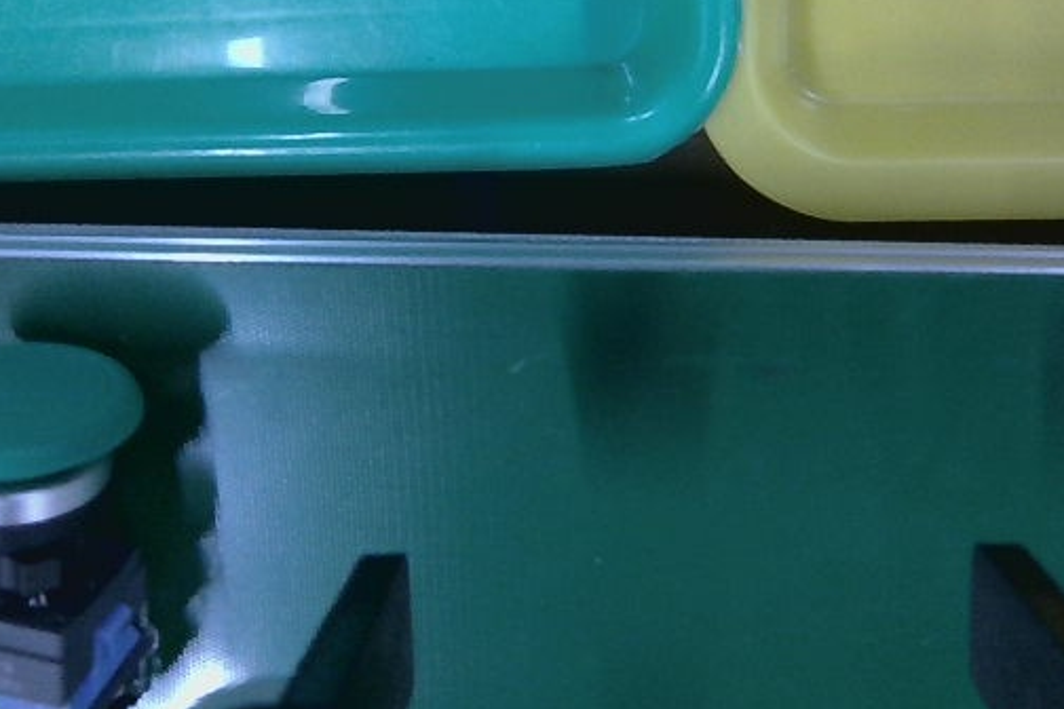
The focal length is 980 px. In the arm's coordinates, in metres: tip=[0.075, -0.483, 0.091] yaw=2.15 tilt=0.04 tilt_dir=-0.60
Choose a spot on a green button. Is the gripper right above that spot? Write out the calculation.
Green button: at (24, 412)
Going straight down, the gripper lands at: (680, 516)
Gap right in the picture ~ -0.120 m
Gap up in the picture ~ 0.023 m
Picture right, in the arm's axes = (cos(yaw), sin(yaw)) = (cos(2.15), sin(2.15)) = (-0.547, 0.837)
Picture up, in the arm's axes = (-sin(yaw), cos(yaw)) = (-0.837, -0.547)
Move = gap right * picture right + gap up * picture up = -0.120 * (-0.547, 0.837) + 0.023 * (-0.837, -0.547) = (0.046, -0.113) m
Target = tip + move = (0.075, -0.483) + (0.046, -0.113) = (0.121, -0.596) m
Distance to move = sqrt(0.046**2 + (-0.113)**2) = 0.122 m
Lined up (within 0.02 m)? 0.122 >= 0.02, so no
